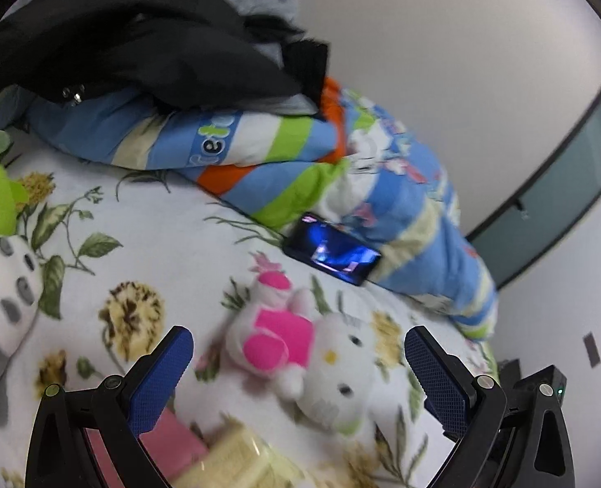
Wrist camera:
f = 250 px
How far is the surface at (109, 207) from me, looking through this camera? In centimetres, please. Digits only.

26.2

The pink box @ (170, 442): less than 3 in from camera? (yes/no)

No.

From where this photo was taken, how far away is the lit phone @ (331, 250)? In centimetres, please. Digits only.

39.5

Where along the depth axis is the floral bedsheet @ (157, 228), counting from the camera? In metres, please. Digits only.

0.292

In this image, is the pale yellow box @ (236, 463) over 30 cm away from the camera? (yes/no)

No.

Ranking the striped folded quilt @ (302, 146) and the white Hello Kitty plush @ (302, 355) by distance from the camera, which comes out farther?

striped folded quilt

